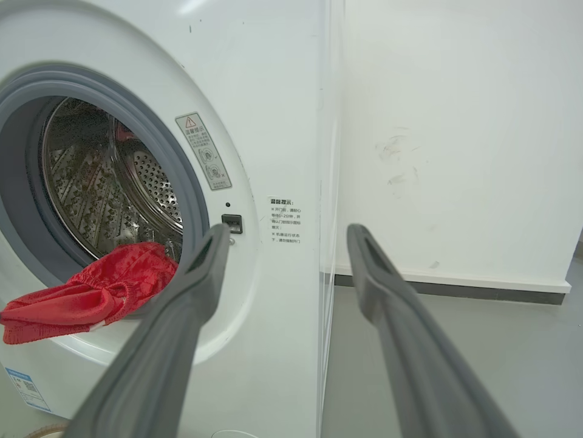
Which of these two is further from the camera: the spot at pixel (40, 382), the spot at pixel (460, 337)?

The spot at pixel (460, 337).

Does the gap between the lens and the spot at pixel (290, 284) exceed 20 inches?

Nope.

Does the spot at pixel (460, 337) sit beyond the 50 inches mark from the camera?

Nope.

Tell me the distance between the spot at pixel (130, 221) and the spot at pixel (290, 284).

21.8 inches.

Distance of the spot at pixel (255, 121) from the lens?

10.5 inches.

What's the depth to the spot at pixel (370, 142)?

33.2 inches.

camera to the spot at pixel (130, 221) distance pls

28.1 inches.

